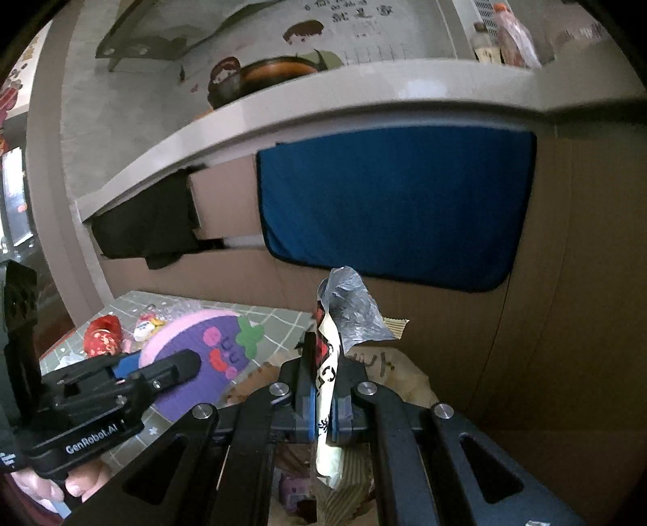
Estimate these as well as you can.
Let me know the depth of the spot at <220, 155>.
roughly 351 mm
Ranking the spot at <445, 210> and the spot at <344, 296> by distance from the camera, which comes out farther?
the spot at <445, 210>
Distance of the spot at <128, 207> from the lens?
roughly 484 mm
